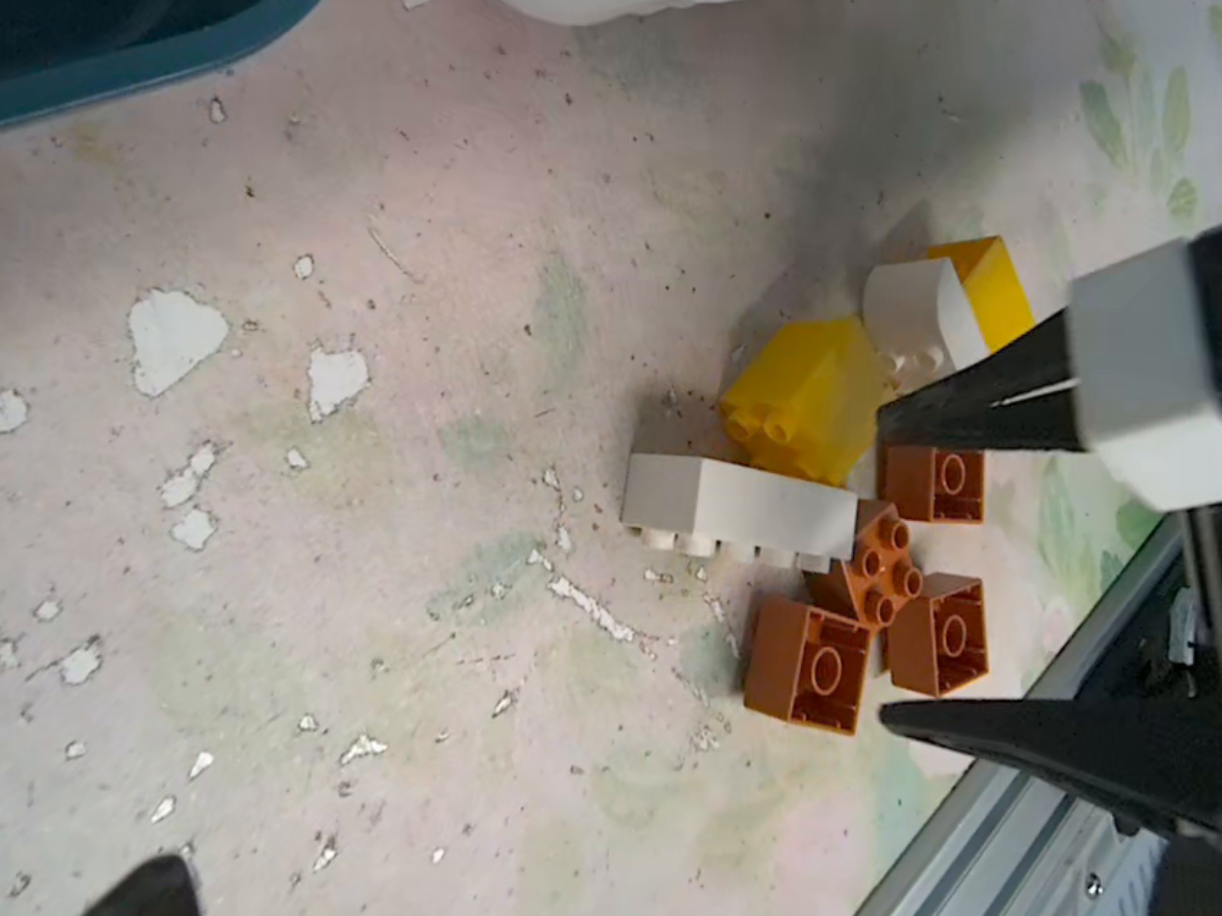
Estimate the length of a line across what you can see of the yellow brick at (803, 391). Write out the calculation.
Real size ≈ 4.2 cm
Endpoints: (760, 353), (868, 447)
Size in the image = sqrt((868 - 760)^2 + (447 - 353)^2) = 143 px
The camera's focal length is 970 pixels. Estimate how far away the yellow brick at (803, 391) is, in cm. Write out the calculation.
Distance = focal length * real size / size in the image = 970 * 4.2 / 143 = 28.5 cm
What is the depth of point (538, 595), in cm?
25.8
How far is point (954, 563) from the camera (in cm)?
37.6
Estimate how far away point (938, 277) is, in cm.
32.8
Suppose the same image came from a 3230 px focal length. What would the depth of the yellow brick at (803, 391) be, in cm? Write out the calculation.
Distance = focal length * real size / size in the image = 3230 * 4.2 / 143 = 94.9 cm
